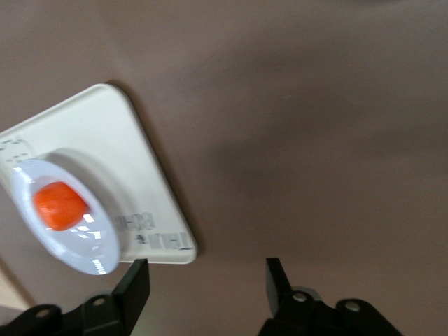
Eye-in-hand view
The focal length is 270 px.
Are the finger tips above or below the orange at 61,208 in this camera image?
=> below
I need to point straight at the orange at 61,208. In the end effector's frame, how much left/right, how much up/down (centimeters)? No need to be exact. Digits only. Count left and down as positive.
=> [+23, +3]
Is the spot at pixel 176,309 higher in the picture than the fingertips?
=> no
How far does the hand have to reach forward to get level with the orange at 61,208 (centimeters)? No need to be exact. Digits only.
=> 24
